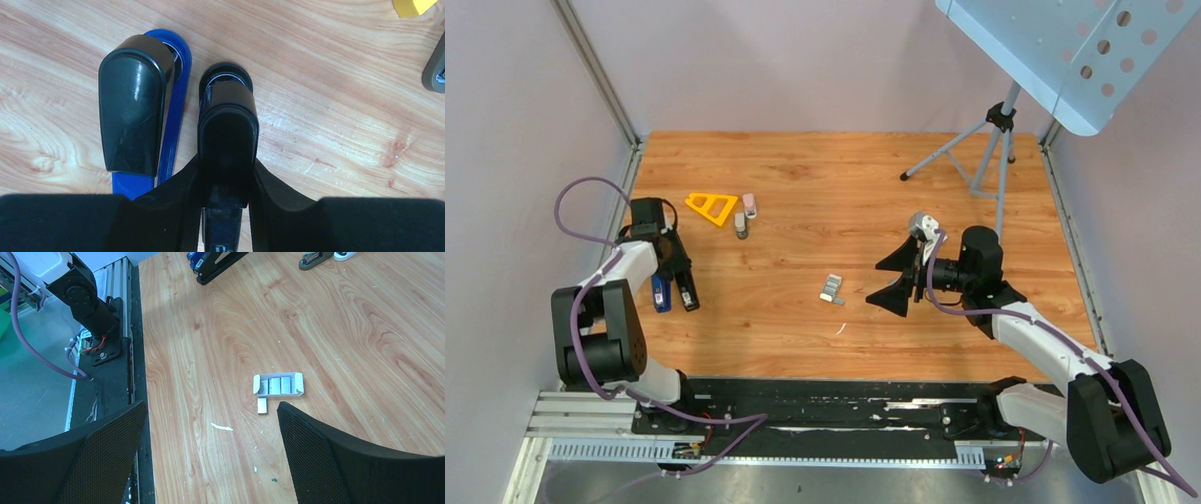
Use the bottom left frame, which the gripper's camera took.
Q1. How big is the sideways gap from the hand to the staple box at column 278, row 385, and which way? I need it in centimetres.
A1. Right: 8.6cm.

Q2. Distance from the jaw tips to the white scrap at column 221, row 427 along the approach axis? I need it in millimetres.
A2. 68mm.

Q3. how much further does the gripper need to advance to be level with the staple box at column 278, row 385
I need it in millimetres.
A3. 113mm.

